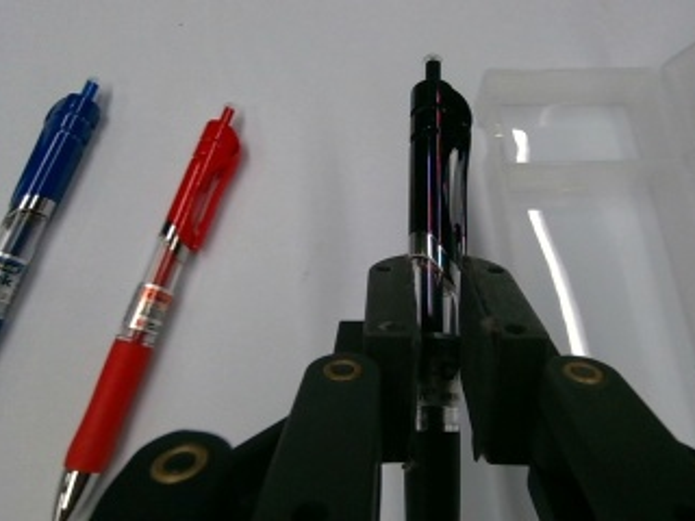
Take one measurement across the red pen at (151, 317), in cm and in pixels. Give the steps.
Physical size ≈ 1.1 cm
Endpoints: (130, 308), (163, 323)
Apparent size = √((163 − 130)² + (323 − 308)²) = 36 px
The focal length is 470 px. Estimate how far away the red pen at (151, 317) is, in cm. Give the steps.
Depth = focal length × physical size ÷ apparent size = 470 × 1.1 ÷ 36 = 14.4 cm
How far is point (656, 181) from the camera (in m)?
0.19
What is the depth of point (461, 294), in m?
0.10
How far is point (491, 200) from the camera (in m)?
0.18
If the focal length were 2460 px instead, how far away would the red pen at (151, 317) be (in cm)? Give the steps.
Depth = focal length × physical size ÷ apparent size = 2460 × 1.1 ÷ 36 = 75.2 cm
